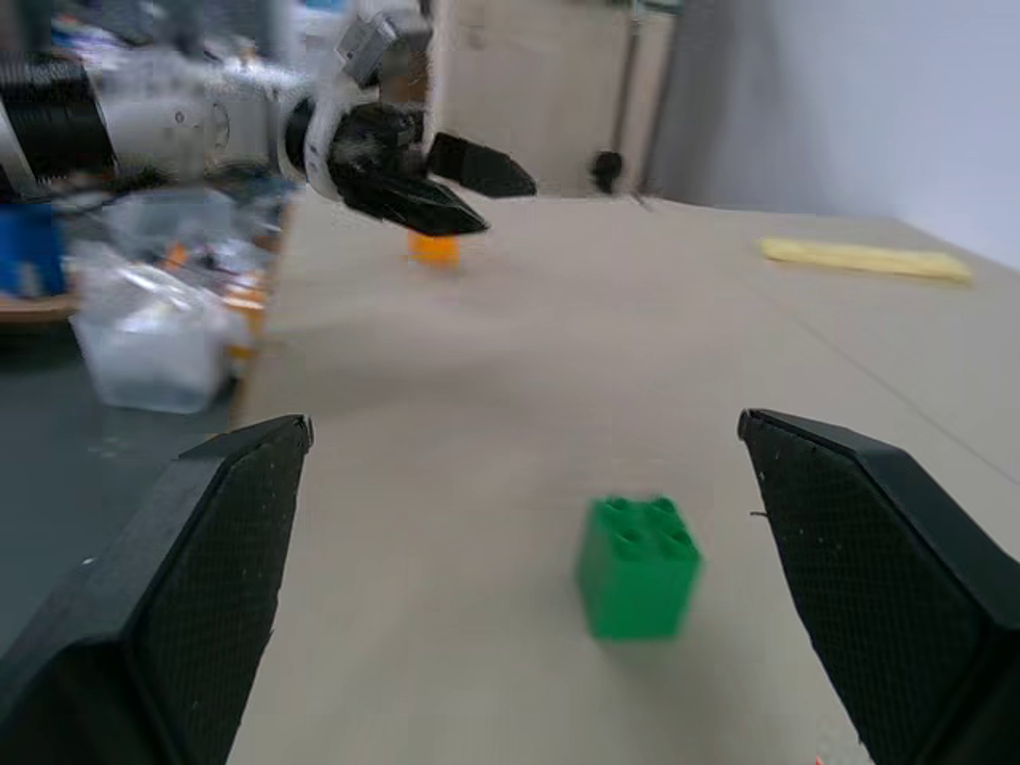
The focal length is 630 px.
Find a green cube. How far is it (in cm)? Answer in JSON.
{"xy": [639, 561], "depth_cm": 19.9}
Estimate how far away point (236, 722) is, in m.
0.073
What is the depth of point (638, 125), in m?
1.016
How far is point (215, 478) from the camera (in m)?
0.072
